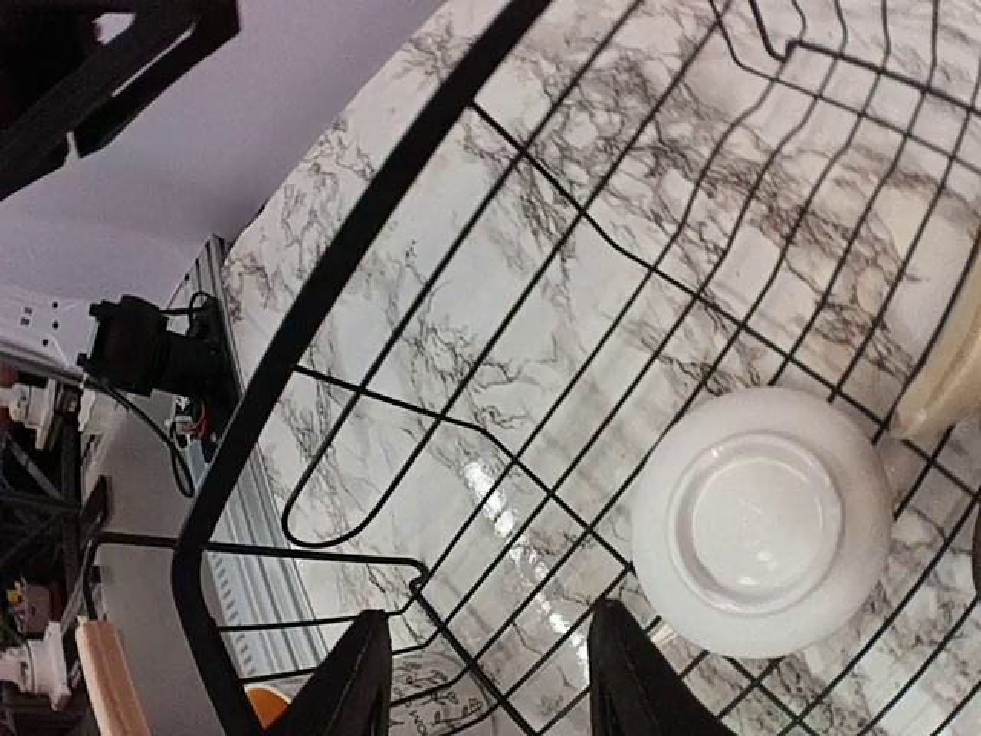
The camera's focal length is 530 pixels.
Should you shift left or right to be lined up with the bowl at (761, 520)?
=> Right for the bowl.
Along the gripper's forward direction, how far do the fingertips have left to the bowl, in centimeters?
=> I'd say 4.8 centimetres.
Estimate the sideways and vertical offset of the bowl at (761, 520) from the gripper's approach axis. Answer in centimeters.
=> You'd move 8.8 centimetres to the right and 2.3 centimetres down.
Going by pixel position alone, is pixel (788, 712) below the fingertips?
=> Yes.
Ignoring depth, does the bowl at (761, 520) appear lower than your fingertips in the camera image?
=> No.
